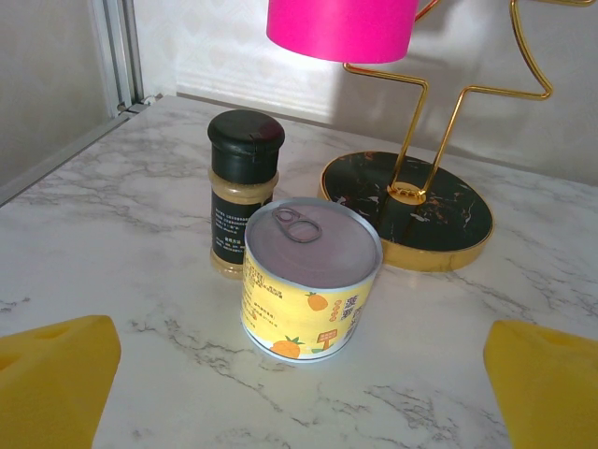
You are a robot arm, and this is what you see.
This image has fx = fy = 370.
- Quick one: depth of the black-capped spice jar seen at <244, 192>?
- Around 20.1 centimetres.
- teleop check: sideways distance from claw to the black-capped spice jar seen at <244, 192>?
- Approximately 3.2 centimetres left.
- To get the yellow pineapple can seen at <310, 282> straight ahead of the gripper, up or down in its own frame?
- It's down in the gripper's frame.
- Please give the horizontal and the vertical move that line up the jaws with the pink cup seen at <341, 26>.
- Go 1.8 centimetres right and 6.9 centimetres up.
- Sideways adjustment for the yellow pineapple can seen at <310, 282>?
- I'd say 0.4 centimetres right.
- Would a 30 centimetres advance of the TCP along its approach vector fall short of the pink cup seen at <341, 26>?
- No.
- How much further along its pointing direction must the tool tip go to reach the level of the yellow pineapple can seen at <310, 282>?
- The yellow pineapple can seen at <310, 282>: 7.0 centimetres.
